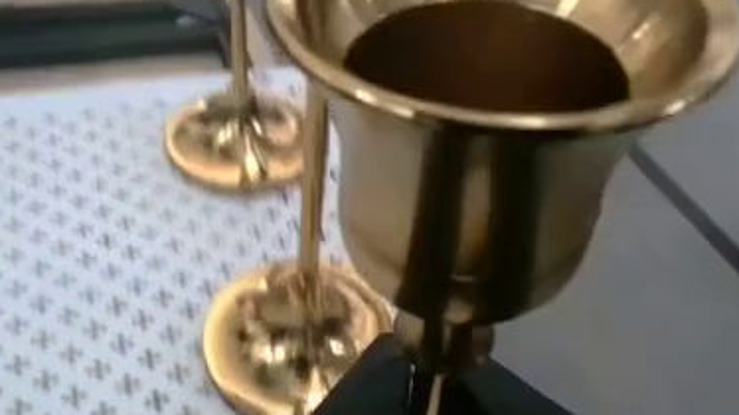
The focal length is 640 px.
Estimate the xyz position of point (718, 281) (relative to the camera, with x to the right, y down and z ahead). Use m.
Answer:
(0.925, 0.198, 1.690)

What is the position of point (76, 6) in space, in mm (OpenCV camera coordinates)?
(-266, -181, 589)

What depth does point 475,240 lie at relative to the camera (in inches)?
2.86

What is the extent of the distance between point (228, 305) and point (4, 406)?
0.239ft

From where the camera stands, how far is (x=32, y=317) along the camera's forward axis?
0.694 feet

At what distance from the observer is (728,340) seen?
60.72 inches

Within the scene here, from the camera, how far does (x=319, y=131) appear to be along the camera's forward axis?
154mm

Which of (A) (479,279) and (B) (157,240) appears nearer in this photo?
(A) (479,279)

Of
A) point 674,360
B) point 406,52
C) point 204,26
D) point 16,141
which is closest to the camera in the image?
point 406,52

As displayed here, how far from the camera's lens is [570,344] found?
4.838 feet

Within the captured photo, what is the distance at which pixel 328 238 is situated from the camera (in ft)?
0.822

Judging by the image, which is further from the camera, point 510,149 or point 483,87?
point 483,87

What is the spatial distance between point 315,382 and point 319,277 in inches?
1.28

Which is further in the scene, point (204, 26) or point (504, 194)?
point (204, 26)

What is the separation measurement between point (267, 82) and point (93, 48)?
29.9 cm

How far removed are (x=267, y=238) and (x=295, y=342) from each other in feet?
0.206

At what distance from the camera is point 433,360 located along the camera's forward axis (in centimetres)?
8.9

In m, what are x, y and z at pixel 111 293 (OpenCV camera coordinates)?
(-0.091, 0.030, 0.222)

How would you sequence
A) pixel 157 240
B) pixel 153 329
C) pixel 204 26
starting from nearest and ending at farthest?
pixel 153 329
pixel 157 240
pixel 204 26

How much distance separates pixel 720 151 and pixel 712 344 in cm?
85.1

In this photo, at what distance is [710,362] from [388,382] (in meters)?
1.655

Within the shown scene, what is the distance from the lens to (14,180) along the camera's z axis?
0.841 feet

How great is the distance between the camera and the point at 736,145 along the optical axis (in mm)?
2165
